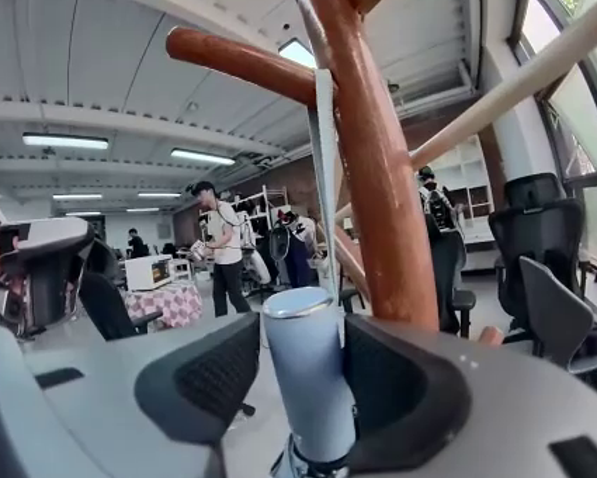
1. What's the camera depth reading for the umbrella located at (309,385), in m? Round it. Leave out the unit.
0.1
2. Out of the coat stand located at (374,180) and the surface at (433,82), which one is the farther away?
surface at (433,82)
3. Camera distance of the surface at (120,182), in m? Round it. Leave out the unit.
4.5
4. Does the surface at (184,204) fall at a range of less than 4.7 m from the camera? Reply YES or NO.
NO
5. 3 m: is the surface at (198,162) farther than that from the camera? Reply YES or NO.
YES
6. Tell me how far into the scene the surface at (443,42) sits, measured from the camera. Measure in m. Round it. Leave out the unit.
1.6
